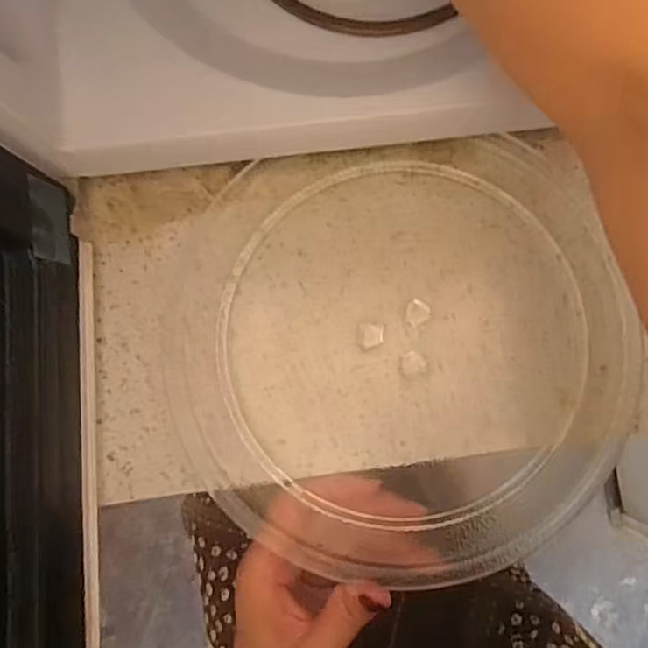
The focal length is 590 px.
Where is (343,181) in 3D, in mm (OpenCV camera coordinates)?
(14, -78, 328)

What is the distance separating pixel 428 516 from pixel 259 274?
0.505 ft

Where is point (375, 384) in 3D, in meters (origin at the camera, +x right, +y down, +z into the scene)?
(0.029, 0.032, 0.310)

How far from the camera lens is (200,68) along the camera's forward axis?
30.3cm

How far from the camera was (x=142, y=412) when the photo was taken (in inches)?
12.80

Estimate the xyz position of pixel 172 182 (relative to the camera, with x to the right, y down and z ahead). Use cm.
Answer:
(-8.1, -7.8, 34.0)

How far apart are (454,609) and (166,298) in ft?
1.195

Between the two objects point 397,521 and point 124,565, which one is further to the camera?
point 124,565

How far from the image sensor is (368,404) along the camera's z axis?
31.0 centimetres

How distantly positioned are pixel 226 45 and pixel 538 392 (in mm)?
238

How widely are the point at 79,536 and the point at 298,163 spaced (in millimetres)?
219

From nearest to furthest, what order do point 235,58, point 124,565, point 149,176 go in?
1. point 235,58
2. point 149,176
3. point 124,565

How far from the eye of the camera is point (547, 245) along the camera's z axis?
30.6cm

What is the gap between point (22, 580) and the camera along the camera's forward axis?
0.270 m

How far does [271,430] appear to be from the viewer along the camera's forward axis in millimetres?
312

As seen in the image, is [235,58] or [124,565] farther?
[124,565]

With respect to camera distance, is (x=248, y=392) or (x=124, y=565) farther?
(x=124, y=565)

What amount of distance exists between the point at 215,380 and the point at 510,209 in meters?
0.182

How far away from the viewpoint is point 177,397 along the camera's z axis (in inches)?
12.70

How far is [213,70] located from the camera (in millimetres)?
305

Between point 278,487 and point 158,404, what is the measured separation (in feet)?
0.255

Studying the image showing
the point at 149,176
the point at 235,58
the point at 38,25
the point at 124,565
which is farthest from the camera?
the point at 124,565

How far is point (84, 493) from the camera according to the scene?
305 mm
